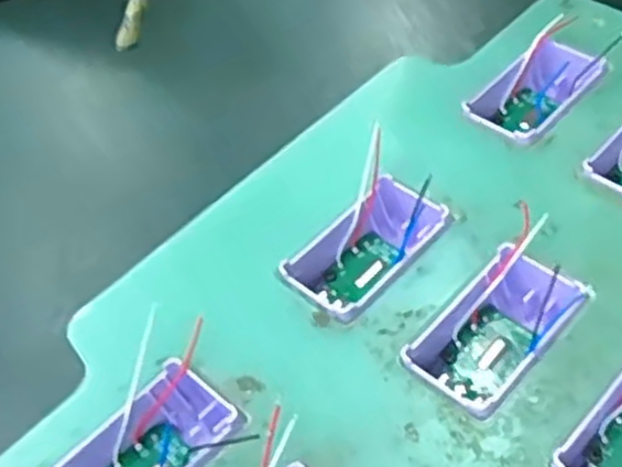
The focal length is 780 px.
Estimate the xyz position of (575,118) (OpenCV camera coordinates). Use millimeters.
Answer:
(57, -25, 162)

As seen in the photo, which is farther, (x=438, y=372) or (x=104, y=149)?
(x=104, y=149)

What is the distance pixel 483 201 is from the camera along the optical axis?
0.15 m

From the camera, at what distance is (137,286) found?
0.16 m

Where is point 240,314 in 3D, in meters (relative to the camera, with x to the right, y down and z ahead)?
(-0.013, 0.015, 0.150)

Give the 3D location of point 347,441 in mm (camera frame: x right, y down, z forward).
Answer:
(6, 34, 127)

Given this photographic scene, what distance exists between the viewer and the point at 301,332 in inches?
5.68

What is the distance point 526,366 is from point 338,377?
0.03m

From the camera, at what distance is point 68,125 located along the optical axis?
0.961 ft

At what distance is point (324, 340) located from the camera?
14.2cm

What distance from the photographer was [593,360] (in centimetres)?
12.5

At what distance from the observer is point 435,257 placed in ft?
0.48

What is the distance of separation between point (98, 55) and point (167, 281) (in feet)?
0.56

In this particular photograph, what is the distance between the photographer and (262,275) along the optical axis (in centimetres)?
15.5

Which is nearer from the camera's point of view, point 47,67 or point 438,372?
point 438,372

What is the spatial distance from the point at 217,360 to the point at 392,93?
7.5 cm

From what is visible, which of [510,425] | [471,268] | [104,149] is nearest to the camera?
[510,425]

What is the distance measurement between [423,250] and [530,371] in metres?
0.03

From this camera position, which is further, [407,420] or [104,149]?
[104,149]

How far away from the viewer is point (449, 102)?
0.576ft

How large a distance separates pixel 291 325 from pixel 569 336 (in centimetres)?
5.1

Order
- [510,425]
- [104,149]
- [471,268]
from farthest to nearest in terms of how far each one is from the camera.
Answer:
[104,149] > [471,268] > [510,425]
